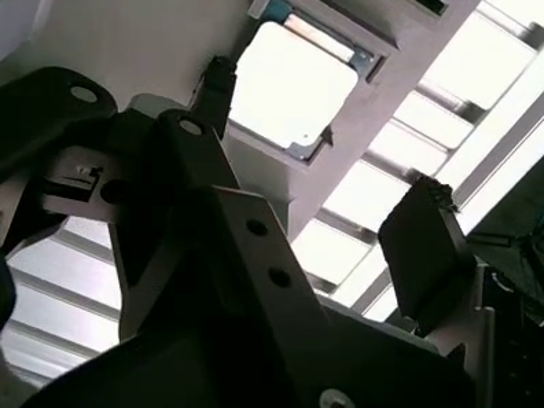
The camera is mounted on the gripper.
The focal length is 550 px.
What distance is the spot at (48, 271) from the camera at?
=> 29.8cm.
please estimate depth for the spot at (62, 72)
=> 10.7cm.
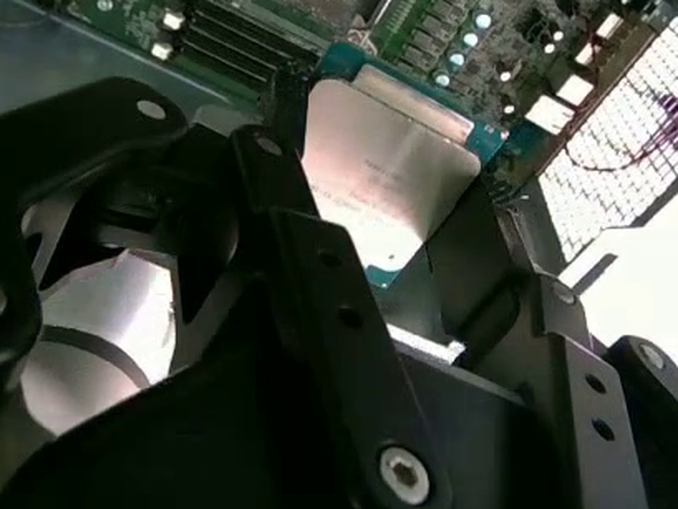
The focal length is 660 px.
What distance is the spot at (523, 100) from the camera at?
=> 37.3cm.
please estimate depth for the spot at (78, 125)
=> 9.1cm.
